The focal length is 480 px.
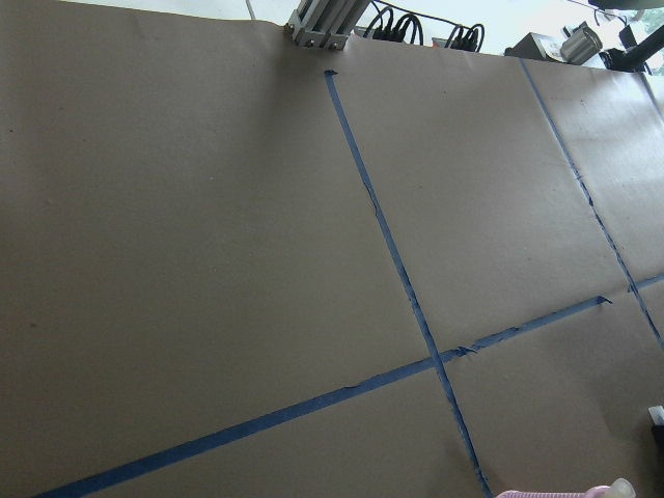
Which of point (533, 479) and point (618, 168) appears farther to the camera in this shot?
point (618, 168)

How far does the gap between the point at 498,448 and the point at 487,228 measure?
0.819ft

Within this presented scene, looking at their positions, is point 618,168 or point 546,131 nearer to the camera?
point 546,131

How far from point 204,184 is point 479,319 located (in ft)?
1.037

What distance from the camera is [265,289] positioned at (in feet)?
1.360

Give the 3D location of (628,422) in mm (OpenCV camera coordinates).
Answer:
(350, 203, 569)

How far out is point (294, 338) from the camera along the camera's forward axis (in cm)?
40.9

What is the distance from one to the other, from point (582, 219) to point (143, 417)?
627 mm

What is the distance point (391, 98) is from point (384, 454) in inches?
16.05

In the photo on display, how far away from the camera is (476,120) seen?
66.1cm

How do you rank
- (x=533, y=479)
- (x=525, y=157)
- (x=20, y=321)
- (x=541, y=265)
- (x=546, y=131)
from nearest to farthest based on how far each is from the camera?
(x=20, y=321)
(x=533, y=479)
(x=541, y=265)
(x=525, y=157)
(x=546, y=131)

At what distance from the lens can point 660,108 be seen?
3.269ft

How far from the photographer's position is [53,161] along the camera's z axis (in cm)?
37.2

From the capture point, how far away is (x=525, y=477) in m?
0.467

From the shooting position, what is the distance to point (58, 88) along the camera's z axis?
0.397 meters

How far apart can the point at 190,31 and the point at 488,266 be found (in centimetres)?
40.8

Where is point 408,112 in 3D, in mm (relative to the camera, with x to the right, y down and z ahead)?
(94, -172, 598)

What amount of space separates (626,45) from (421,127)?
1.019 m

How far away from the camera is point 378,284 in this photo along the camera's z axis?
1.555 feet

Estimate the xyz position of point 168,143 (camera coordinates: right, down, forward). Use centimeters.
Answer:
(-14.4, -9.5, 42.5)

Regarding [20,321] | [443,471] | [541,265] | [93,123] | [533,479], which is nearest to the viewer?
[20,321]

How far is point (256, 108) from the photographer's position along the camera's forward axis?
488mm

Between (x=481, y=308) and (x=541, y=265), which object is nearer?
(x=481, y=308)
